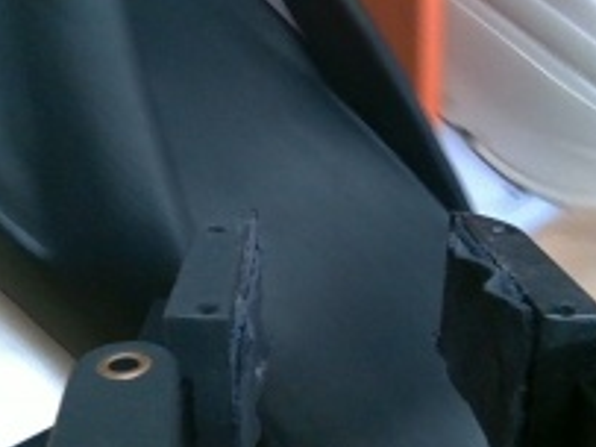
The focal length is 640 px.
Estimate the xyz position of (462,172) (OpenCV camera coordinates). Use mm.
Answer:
(51, -16, 199)

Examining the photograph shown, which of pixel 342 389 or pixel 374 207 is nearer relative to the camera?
pixel 342 389

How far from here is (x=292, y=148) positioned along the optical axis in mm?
172

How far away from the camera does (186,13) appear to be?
183mm

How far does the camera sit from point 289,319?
5.59 inches

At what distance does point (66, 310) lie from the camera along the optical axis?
0.136m

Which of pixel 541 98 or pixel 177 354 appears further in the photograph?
pixel 541 98

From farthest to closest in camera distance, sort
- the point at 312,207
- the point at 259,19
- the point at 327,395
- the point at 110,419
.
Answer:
the point at 259,19 → the point at 312,207 → the point at 327,395 → the point at 110,419

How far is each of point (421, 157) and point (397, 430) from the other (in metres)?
0.074

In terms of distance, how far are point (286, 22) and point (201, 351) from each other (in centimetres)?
13.4

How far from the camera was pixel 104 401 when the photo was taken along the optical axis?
6.7 centimetres

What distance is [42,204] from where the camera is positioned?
14.0 cm

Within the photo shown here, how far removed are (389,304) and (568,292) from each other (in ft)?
0.253

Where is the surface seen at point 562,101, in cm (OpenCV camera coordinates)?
(7.2, -3.3, 17.5)

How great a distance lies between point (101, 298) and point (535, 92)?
0.421 ft

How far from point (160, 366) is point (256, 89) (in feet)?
0.386

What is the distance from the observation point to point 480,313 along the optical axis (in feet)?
0.308

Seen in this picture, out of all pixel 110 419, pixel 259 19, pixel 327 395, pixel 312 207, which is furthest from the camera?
pixel 259 19

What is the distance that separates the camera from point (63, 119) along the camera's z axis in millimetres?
145

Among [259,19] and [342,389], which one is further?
[259,19]

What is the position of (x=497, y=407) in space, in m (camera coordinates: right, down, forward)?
(0.027, 0.025, 0.086)

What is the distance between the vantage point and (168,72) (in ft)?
0.568

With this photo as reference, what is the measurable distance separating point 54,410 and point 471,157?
0.462ft
